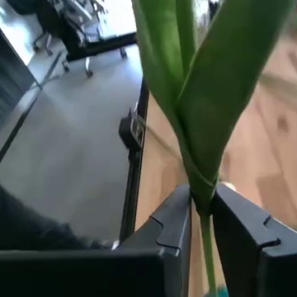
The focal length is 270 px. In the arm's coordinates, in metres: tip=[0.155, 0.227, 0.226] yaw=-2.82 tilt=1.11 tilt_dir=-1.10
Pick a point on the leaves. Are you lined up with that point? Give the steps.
Leaves: at (217, 91)
Where the gripper would land if it went straight down: (207, 194)
Offset right in the image ≈ 0.013 m
Offset up in the image ≈ 0.004 m
Image right, in the arm's axes = (cos(yaw), sin(yaw)) = (cos(-2.82), sin(-2.82)) = (-0.949, -0.316)
Image up, in the arm's axes = (-sin(yaw), cos(yaw)) = (0.316, -0.949)
Move = offset right * image right + offset up * image up = 0.013 * (-0.949, -0.316) + 0.004 * (0.316, -0.949) = (-0.011, -0.008) m
Goal = tip + move = (0.155, 0.227) + (-0.011, -0.008) = (0.144, 0.219) m
Length of the move = sqrt((-0.011)^2 + (-0.008)^2) = 0.014 m
Lined up (within 0.02 m)? 0.014 < 0.02, so yes
